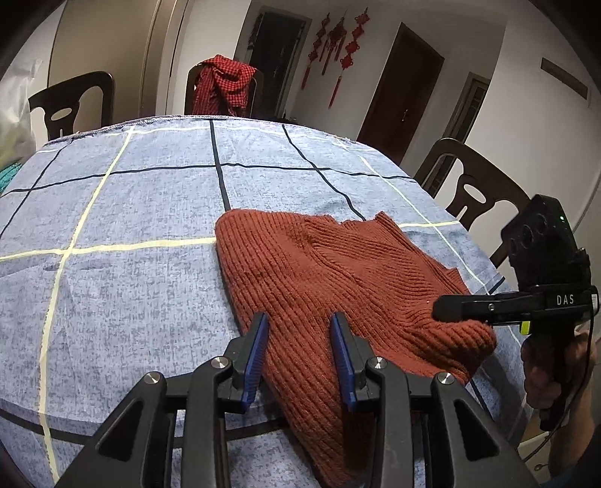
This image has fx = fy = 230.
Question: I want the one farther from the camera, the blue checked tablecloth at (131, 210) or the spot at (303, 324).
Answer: blue checked tablecloth at (131, 210)

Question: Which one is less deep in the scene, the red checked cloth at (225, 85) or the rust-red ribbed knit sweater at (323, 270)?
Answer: rust-red ribbed knit sweater

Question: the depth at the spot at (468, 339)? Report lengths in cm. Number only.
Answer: 11

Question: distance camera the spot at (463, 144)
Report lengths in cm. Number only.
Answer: 51

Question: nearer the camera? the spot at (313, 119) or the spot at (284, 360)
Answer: spot at (284, 360)

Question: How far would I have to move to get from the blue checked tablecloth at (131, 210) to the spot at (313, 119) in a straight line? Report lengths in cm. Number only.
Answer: 303

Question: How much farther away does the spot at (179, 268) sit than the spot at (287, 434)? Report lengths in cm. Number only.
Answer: 6

